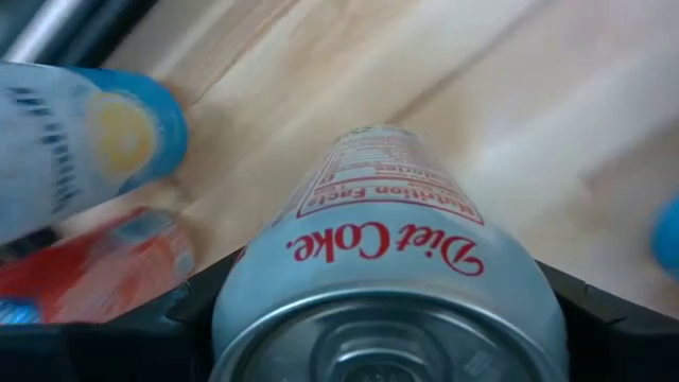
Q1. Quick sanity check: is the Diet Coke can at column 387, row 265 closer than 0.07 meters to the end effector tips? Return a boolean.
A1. True

